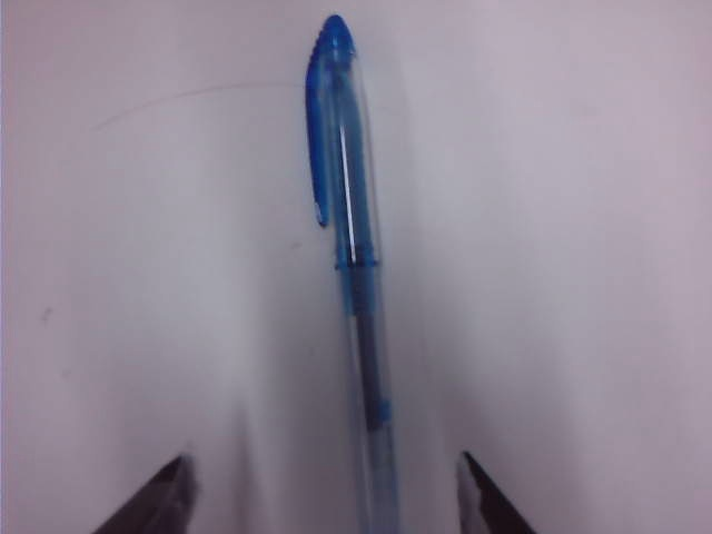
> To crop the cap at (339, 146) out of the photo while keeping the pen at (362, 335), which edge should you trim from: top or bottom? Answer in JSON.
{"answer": "top"}
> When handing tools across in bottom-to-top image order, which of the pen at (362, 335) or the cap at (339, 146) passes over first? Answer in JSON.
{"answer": "the pen"}
